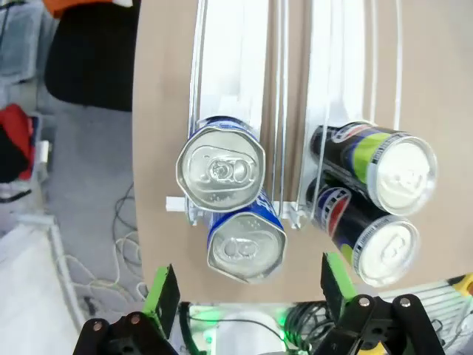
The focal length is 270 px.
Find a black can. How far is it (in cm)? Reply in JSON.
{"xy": [377, 240], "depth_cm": 16.7}
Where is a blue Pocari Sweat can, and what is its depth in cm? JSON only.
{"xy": [247, 240], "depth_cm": 16.3}
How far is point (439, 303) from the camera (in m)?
0.579
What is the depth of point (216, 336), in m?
0.484
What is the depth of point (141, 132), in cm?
27.6
